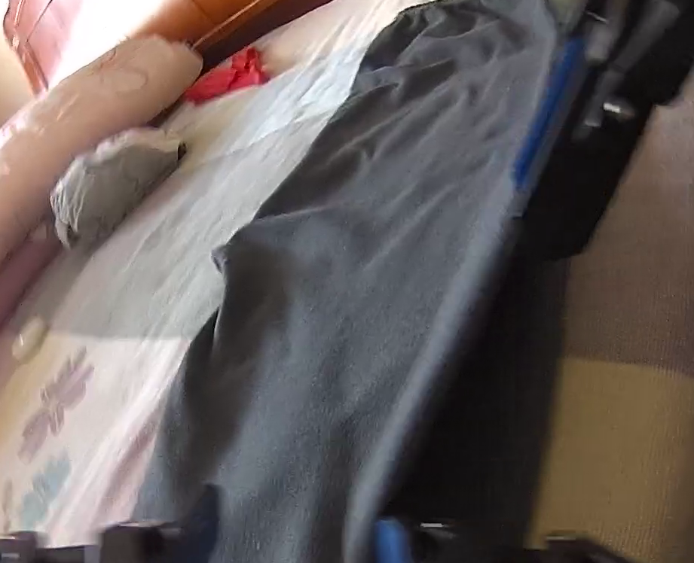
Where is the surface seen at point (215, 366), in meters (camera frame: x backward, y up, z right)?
(-0.268, -0.041, -0.064)

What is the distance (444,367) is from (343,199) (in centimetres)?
18.4

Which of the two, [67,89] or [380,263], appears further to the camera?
[67,89]

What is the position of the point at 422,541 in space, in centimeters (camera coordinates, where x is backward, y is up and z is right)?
(-9.6, -4.8, 1.5)

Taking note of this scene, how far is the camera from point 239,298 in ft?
0.972

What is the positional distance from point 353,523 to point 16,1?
1.875 m

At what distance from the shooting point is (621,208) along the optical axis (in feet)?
0.680

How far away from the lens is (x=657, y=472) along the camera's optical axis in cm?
13.5

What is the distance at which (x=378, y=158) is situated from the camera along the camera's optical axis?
1.119 feet

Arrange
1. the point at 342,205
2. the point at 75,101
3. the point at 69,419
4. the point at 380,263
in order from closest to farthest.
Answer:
the point at 380,263, the point at 342,205, the point at 69,419, the point at 75,101

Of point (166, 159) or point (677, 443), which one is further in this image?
point (166, 159)

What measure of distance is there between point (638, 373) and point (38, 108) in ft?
3.607

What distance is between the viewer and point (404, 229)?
0.270 meters

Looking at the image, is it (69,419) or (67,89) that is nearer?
(69,419)

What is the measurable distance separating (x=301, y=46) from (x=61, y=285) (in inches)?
18.39

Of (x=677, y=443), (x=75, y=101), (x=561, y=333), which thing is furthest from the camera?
(x=75, y=101)

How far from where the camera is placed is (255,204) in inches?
16.71

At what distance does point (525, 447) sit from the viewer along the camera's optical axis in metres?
0.161

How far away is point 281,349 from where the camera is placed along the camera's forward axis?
257mm

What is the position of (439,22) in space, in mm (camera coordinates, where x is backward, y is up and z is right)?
(-410, 207, 76)

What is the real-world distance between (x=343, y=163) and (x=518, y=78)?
4.82 inches

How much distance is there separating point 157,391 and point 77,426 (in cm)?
9.9

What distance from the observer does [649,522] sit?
0.127m
